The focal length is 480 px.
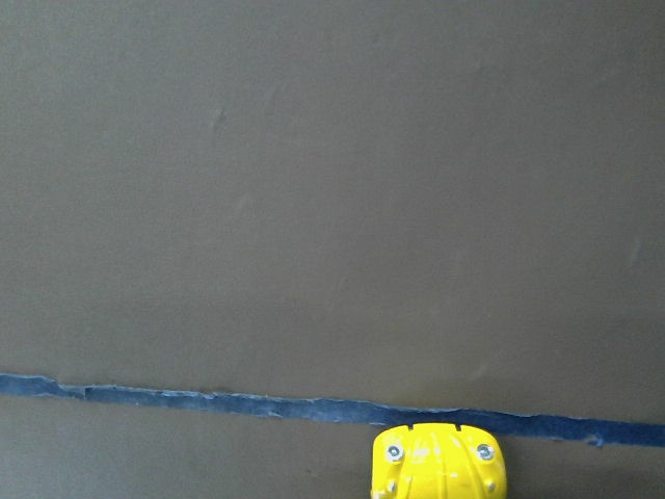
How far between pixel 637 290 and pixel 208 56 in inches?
6.79

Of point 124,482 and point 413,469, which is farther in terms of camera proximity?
point 124,482

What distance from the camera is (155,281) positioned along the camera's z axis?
18.1 cm

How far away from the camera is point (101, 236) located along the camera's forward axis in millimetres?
179

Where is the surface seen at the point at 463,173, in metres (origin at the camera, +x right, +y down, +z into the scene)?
(0.046, -0.028, 0.169)

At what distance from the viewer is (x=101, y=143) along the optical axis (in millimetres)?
173

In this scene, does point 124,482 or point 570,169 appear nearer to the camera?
point 570,169

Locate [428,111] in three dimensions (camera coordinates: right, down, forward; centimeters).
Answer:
(3.3, -4.8, 16.6)

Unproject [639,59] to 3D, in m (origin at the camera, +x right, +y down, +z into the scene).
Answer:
(0.102, -0.064, 0.160)

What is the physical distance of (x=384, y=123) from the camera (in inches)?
6.58

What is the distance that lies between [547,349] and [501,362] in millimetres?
17

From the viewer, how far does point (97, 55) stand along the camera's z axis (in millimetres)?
168

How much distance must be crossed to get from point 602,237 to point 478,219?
44mm

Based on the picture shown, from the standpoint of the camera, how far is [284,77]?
16.6 cm

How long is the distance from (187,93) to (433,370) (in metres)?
0.134

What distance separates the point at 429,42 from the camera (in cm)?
16.2

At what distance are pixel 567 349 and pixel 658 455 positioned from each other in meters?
0.056

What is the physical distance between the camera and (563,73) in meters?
0.162

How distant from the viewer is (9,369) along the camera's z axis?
0.190 m

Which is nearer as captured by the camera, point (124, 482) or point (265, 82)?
point (265, 82)
